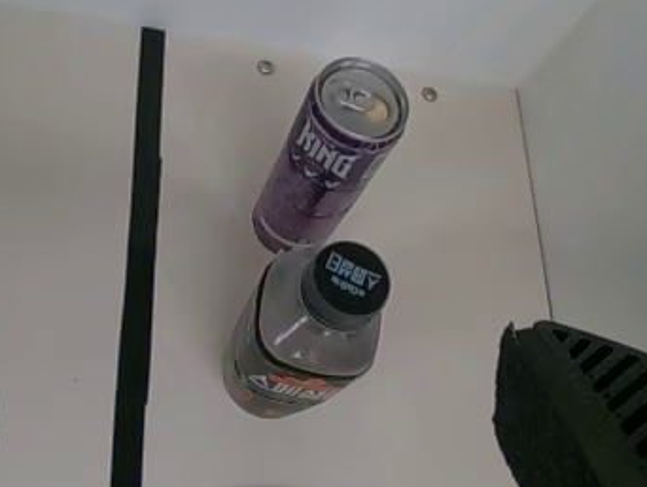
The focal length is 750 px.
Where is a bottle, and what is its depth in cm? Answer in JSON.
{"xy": [305, 338], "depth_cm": 36.6}
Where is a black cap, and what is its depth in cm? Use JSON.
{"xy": [347, 285], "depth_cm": 34.7}
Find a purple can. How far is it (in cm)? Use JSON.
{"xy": [352, 118], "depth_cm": 40.0}
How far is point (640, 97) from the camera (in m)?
0.503
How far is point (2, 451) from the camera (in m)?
0.433
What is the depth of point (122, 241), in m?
0.500
